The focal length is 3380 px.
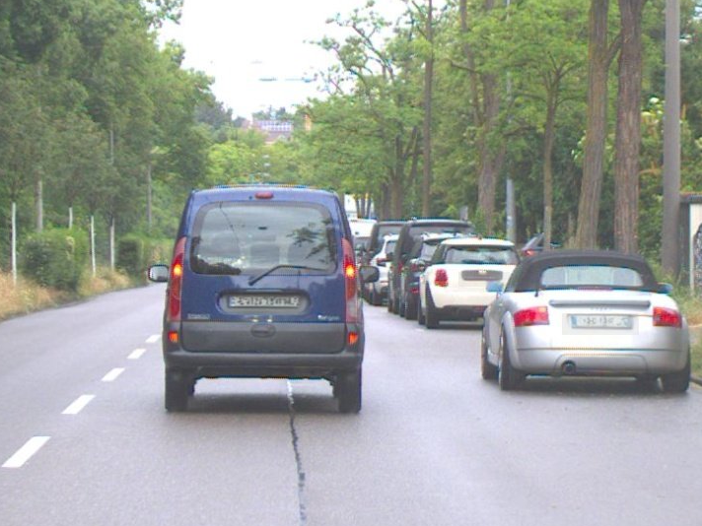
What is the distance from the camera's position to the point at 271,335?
26.3 metres

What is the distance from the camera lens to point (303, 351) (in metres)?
26.4

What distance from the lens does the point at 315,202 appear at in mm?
26572

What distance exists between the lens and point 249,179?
26799 mm

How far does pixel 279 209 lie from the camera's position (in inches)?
1040

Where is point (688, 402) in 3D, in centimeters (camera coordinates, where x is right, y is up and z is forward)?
(286, -117, 2873)

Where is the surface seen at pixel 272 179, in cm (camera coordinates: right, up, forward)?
(-62, 65, 2666)

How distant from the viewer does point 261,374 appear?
88.3 ft

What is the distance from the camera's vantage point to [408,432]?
24.4m

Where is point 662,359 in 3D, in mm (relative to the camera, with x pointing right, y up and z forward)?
(2876, -887, 31385)

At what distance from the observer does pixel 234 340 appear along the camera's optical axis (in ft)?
86.3

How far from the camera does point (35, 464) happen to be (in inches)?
817
